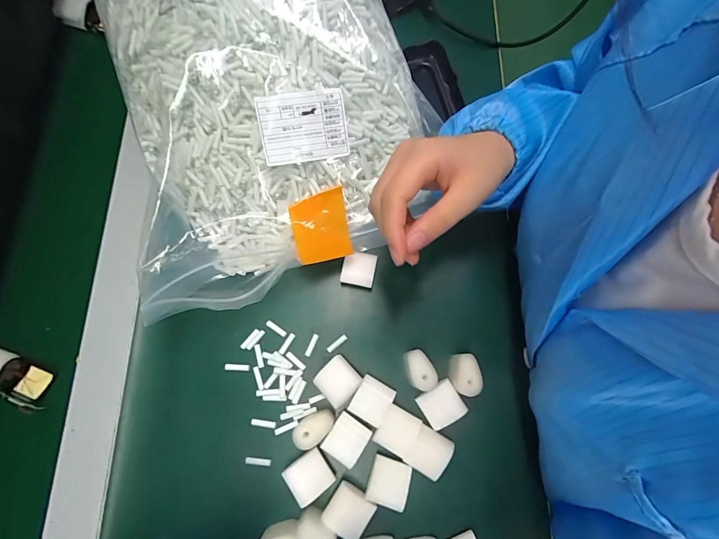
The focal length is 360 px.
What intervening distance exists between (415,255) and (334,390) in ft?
0.508

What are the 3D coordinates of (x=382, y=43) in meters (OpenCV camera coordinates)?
(0.023, -0.229, 0.359)

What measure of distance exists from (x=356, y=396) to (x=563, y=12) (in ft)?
7.850

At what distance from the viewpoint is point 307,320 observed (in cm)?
35.9

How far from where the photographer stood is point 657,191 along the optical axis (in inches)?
6.41

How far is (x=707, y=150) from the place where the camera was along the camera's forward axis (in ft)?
0.482

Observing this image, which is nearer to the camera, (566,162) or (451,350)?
(566,162)

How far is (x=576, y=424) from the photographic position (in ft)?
0.710

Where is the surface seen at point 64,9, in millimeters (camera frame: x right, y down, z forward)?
(-374, -330, 452)

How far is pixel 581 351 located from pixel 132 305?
15.39 inches

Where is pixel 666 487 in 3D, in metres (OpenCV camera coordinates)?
(0.137, 0.097, 0.158)

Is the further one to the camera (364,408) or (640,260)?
(364,408)

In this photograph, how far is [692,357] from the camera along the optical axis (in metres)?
0.143

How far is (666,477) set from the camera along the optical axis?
0.159 m

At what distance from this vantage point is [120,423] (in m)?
0.335

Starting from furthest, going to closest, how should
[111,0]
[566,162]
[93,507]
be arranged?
[111,0], [93,507], [566,162]

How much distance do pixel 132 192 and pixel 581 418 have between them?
0.452 metres

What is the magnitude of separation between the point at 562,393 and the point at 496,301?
135 millimetres

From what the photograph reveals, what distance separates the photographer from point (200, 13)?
31.7cm

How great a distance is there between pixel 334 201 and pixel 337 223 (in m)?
0.022

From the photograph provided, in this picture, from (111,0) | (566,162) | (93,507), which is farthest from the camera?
(111,0)

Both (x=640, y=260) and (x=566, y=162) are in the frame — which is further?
(x=566, y=162)

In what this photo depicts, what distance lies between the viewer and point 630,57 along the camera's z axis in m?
0.219
